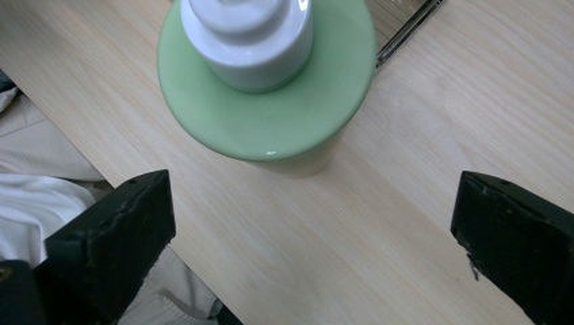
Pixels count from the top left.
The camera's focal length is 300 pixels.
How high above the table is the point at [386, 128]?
0mm
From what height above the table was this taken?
280mm
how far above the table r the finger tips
167mm
